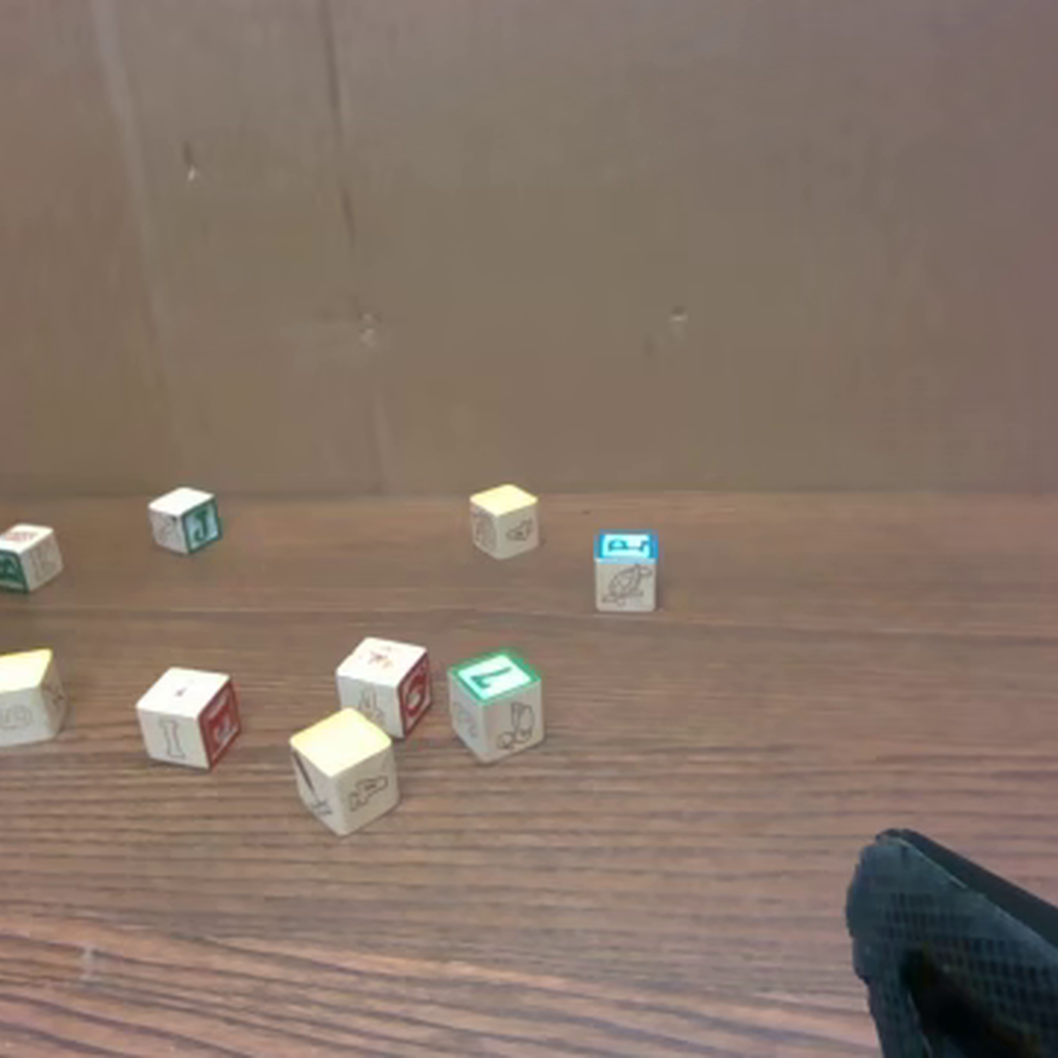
Operator: A crop window starts centred on the image; to move it farther from the pale cube located at (16, 686), should it slide right or left?
A: left
B: right
Robot: B
Operator: After rotating the image 180 degrees, does the blue-faced cube located at (624, 548) appear to the left of the pale cube located at (16, 686)?
A: no
B: yes
Robot: B
Operator: If the blue-faced cube located at (624, 548) tows the wooden cube located at (342, 747) behind it, which way is the pair heading in the image, left or right?
A: left
B: right
Robot: B
Operator: Measuring in pixels up from the bottom edge of the photo, is the blue-faced cube located at (624, 548) at a lesser height than the wooden cube located at (342, 747)?
A: yes
B: no
Robot: B
